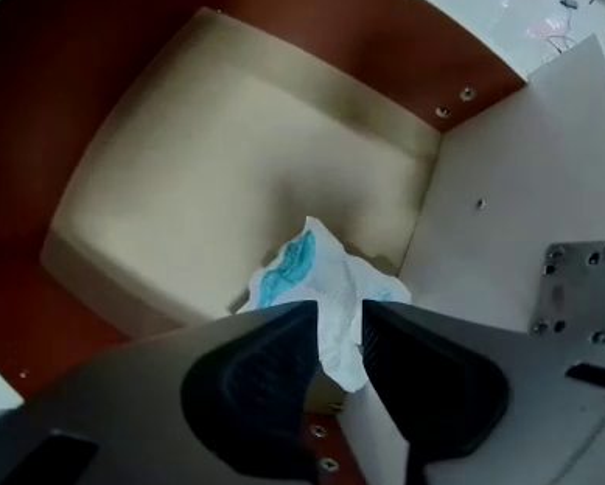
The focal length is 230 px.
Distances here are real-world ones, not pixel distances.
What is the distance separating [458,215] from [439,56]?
0.118 metres

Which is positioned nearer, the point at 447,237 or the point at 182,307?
the point at 447,237

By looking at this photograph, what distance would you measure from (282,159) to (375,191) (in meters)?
0.086

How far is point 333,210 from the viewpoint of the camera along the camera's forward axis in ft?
0.636

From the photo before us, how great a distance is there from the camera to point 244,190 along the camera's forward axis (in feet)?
0.614

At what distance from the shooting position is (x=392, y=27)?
10.8 centimetres

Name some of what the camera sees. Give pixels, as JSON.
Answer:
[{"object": "screwed metal plate", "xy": [582, 283]}]

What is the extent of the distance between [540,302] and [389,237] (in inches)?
5.18

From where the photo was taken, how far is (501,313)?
3.80 inches

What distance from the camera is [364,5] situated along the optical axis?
101mm

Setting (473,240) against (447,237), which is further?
(447,237)

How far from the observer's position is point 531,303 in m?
0.079

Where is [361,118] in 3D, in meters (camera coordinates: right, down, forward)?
(0.051, -0.108, 0.182)

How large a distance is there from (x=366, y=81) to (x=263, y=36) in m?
0.102

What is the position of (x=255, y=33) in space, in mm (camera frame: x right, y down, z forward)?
(-49, -180, 157)

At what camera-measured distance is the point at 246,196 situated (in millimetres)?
187

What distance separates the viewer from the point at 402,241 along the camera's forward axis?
0.199 metres
